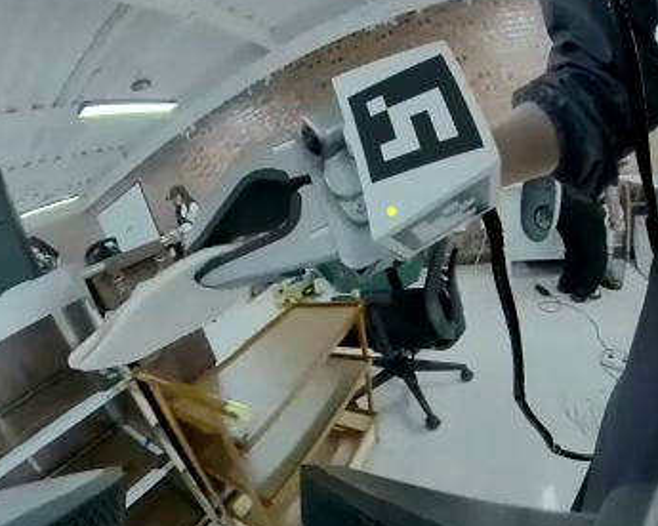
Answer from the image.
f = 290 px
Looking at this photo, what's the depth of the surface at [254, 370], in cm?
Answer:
71.8 centimetres, roughly.
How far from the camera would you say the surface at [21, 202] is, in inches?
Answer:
126.7 inches.
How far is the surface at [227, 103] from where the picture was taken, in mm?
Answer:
I'd say 3351 millimetres.
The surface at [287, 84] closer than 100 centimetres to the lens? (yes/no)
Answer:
no
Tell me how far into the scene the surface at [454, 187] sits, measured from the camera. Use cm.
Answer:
About 13.0 centimetres.
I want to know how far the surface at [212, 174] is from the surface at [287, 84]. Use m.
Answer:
About 1.481 metres.
